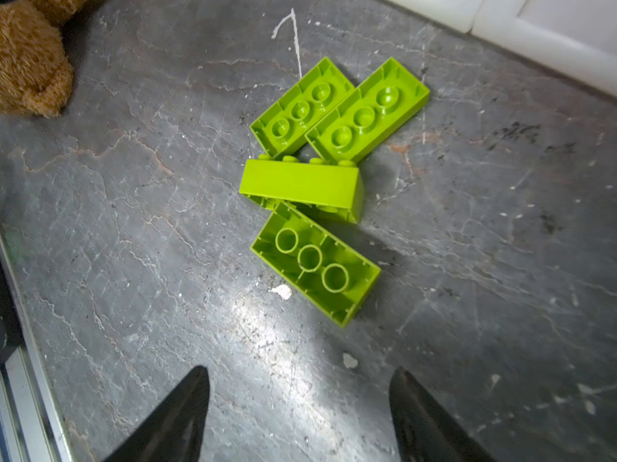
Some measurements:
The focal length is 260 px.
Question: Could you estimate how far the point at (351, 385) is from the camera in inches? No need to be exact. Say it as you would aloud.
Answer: Five inches.

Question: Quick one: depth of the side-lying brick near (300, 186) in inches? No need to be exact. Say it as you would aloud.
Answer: Five inches.

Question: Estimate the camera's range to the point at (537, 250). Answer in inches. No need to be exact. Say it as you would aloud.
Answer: Five inches.

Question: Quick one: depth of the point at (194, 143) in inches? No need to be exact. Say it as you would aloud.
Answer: Eight inches.

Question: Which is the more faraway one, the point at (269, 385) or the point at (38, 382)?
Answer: The point at (38, 382).

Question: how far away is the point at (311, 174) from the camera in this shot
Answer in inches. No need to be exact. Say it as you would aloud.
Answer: Five inches.

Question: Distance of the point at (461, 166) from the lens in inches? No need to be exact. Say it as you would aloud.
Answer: Five inches.

